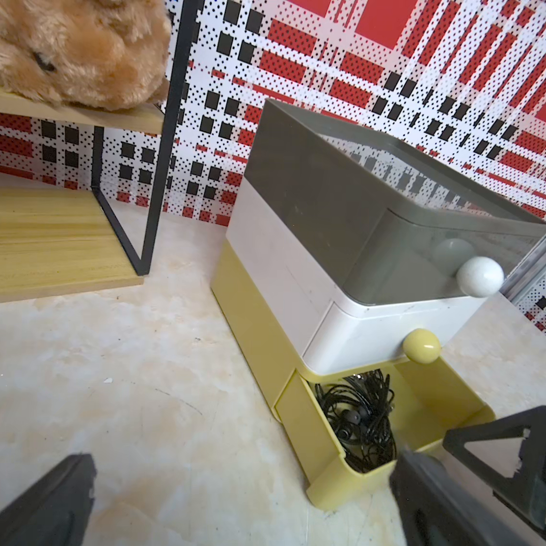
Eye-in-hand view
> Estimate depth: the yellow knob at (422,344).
Close to 0.274 metres.
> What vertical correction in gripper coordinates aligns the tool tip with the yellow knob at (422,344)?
Move the gripper 0.077 metres down.
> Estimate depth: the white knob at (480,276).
Close to 0.235 metres.
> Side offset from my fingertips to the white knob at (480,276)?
Roughly 0.172 metres to the right.
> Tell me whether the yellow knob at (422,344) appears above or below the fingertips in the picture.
The yellow knob at (422,344) appears above the fingertips in the picture.
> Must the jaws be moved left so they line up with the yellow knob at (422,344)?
nope
